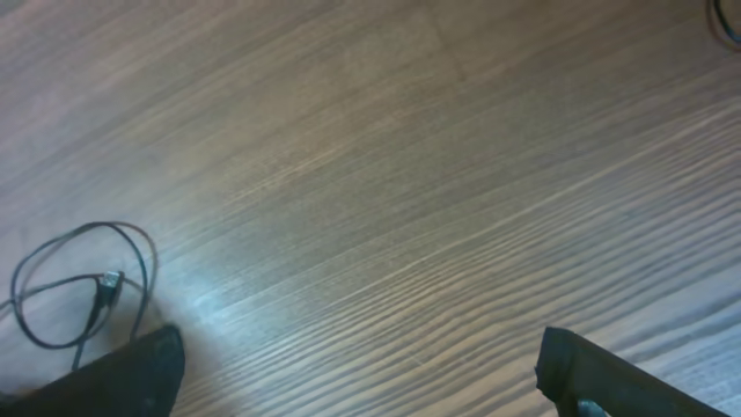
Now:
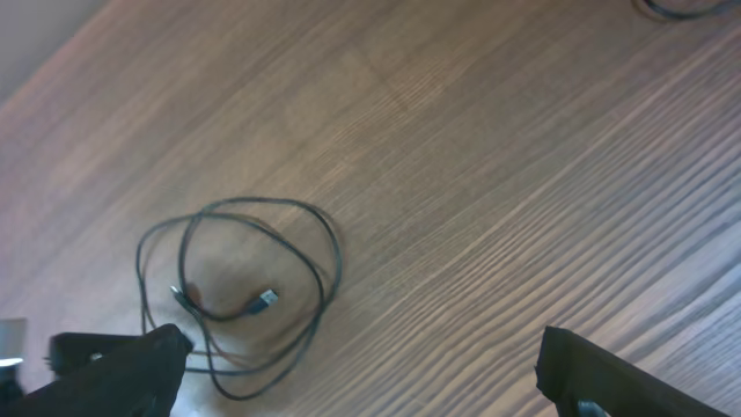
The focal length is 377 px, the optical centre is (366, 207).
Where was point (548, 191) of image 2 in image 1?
[586, 187]
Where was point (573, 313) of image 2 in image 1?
[587, 305]
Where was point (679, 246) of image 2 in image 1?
[702, 264]
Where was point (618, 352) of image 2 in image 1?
[621, 351]
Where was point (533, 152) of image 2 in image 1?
[580, 146]
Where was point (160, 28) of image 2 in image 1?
out of view
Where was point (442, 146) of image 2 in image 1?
[493, 122]
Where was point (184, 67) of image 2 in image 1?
out of view
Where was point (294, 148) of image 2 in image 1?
[345, 93]
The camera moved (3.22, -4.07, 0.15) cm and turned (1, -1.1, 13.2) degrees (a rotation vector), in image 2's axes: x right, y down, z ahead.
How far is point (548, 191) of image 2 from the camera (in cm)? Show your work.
Same point in image 1: (586, 187)
Lens distortion: small
Corrected for the turn = (586, 187) rotated by (-1, 1.1, -13.2) degrees = (586, 142)
Parallax in y = 142 - 191 = -49 px
Pixels from centre = 142 - 207 = -65 px
Depth = (focal length · move down - pixels from centre · move ahead) / parallax = (377 · (-4.07) - (-65) · 0.15) / (-49) = (-1534.39 - (-9.75)) / (-49) = -1524.64 / (-49) = 31.1 cm
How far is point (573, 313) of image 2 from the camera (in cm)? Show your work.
Same point in image 1: (587, 305)
Lens distortion: small
Corrected for the turn = (587, 305) rotated by (-1, 1.1, -13.2) degrees = (615, 258)
Parallax in y = 258 - 313 = -55 px
Pixels from centre = 258 - 207 = 51 px
Depth = (focal length · move down - pixels from centre · move ahead) / parallax = (377 · (-4.07) - 51 · 0.15) / (-55) = (-1534.39 - 7.65) / (-55) = -1542.04 / (-55) = 28.0 cm
